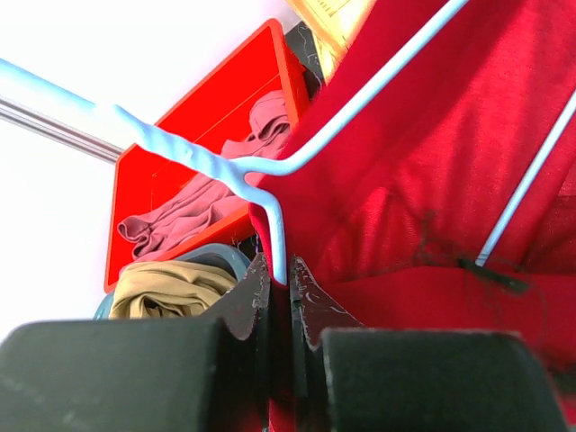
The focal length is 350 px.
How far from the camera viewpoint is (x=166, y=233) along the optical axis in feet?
2.014

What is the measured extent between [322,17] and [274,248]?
39.7 cm

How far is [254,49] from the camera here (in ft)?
1.746

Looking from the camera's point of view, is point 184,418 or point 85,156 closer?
point 184,418

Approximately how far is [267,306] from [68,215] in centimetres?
69.5

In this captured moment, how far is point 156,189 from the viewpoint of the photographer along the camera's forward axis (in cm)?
72.8

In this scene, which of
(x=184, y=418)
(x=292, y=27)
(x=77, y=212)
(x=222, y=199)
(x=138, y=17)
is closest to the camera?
(x=184, y=418)

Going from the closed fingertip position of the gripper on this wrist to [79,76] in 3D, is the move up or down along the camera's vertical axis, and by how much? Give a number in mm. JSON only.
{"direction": "up", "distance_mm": 272}

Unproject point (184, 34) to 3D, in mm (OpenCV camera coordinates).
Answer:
(-173, -306, 577)

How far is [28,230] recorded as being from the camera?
590 millimetres

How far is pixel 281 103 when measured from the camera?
0.503m

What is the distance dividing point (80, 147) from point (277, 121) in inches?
18.62

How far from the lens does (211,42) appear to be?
597mm

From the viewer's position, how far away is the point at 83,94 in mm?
645

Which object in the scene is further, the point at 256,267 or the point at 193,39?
the point at 193,39

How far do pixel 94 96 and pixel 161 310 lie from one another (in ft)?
1.549

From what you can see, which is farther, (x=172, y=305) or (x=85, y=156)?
(x=85, y=156)

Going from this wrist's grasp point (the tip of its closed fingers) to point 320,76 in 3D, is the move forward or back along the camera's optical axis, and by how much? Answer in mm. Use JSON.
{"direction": "forward", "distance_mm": 370}

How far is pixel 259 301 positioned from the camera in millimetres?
92

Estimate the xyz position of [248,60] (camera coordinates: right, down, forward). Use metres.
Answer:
(-0.063, -0.249, 0.547)

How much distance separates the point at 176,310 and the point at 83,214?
1.286 ft

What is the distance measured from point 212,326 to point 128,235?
66.7 centimetres

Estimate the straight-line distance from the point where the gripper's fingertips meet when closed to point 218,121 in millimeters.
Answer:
548

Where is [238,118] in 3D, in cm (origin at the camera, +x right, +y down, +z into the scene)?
(-9.0, -17.7, 61.3)

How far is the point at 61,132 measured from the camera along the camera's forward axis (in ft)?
2.266

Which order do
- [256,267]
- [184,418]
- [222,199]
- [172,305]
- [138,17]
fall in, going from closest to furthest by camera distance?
[184,418] → [256,267] → [172,305] → [222,199] → [138,17]

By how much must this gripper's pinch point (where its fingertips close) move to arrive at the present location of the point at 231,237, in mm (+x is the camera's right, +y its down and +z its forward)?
(-77, 5, 334)
